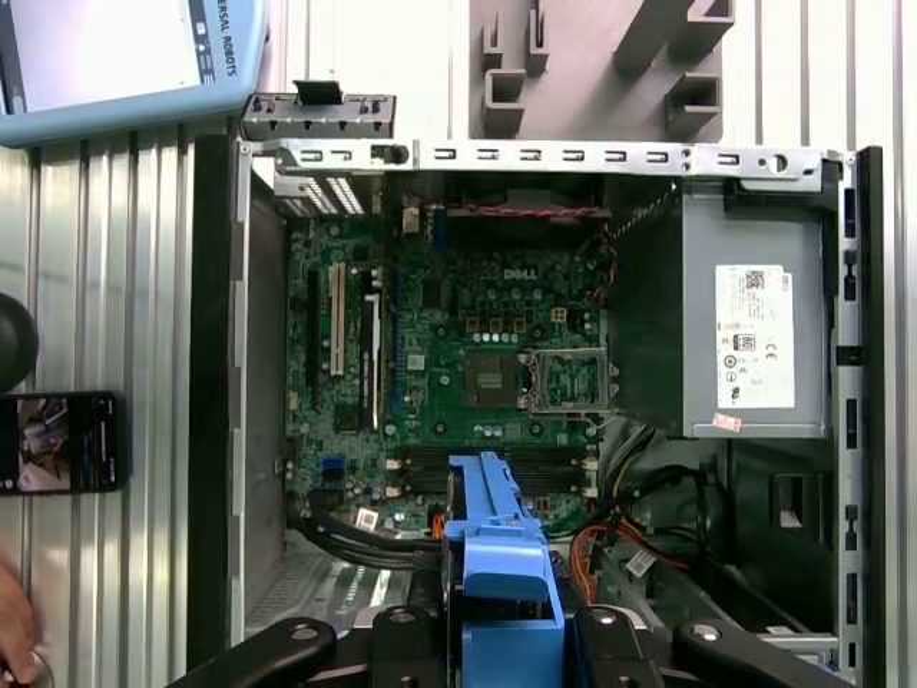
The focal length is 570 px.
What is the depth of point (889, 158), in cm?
46.9
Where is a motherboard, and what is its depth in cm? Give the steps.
Pixel: (431, 347)
Opposite edges: (289, 368), (610, 371)
Size in the image = √((610 − 289)² + (371 − 368)²) = 321 px
True size ≈ 24.5 cm
Distance from the camera = focal length × true size ÷ size in the image = 570 × 24.5 ÷ 321 = 43.5 cm
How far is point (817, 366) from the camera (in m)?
0.304
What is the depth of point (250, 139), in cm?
33.6
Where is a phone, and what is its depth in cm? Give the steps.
Pixel: (62, 440)
Opposite edges: (61, 394), (65, 494)
Size in the image = √((65 − 61)² + (494 − 394)²) = 100 px
True size ≈ 7.9 cm
Distance from the camera = focal length × true size ÷ size in the image = 570 × 7.9 ÷ 100 = 45.0 cm
